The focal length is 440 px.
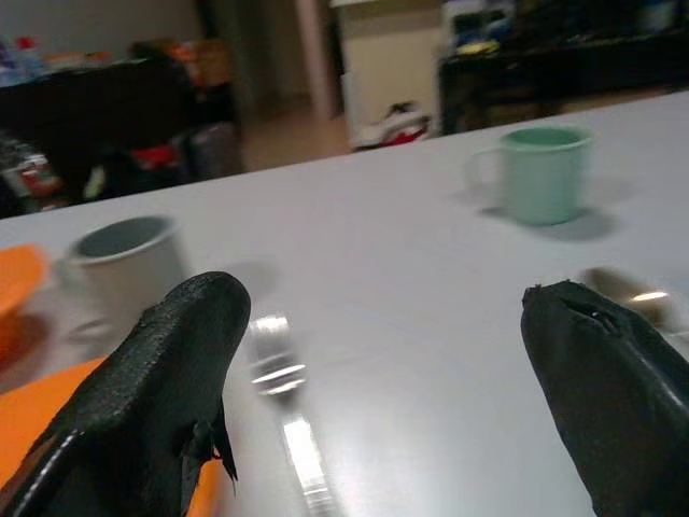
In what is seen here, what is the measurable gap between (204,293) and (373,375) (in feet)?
0.70

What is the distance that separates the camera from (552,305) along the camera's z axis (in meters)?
0.09

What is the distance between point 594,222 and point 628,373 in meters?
0.40

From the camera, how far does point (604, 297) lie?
0.262ft

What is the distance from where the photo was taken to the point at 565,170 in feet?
1.28

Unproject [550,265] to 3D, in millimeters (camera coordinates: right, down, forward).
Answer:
(168, 4, 359)

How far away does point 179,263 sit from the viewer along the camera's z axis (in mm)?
344

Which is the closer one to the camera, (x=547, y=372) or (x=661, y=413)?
(x=661, y=413)

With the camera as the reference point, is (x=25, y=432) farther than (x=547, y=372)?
Yes

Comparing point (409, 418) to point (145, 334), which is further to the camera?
point (409, 418)

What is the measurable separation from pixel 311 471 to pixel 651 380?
0.20 m

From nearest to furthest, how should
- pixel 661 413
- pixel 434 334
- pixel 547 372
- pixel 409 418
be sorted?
1. pixel 661 413
2. pixel 547 372
3. pixel 409 418
4. pixel 434 334

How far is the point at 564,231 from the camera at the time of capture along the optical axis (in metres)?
0.41

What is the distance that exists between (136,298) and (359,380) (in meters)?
0.18

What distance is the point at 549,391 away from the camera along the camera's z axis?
89 millimetres

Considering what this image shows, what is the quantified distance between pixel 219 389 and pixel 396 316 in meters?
0.26

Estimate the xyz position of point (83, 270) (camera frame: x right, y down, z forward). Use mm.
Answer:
(-186, 7, 308)

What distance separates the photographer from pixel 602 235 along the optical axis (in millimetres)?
390

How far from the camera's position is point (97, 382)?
6.1 centimetres

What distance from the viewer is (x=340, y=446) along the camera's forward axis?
23.8 cm

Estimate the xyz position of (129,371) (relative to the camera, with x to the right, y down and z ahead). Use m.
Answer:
(-0.031, 0.016, 0.062)

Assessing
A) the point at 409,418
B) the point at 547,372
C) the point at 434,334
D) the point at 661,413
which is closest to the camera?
the point at 661,413

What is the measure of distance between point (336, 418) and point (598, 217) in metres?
0.33
